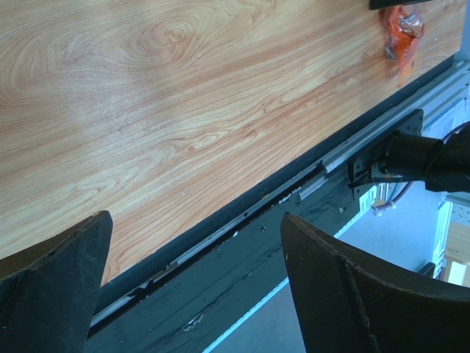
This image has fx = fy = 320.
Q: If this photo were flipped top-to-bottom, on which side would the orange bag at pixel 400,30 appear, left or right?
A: Right
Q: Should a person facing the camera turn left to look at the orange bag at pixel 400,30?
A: Yes
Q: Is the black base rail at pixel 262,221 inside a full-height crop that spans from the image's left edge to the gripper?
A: No
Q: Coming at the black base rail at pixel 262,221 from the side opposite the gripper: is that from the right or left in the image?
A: Right
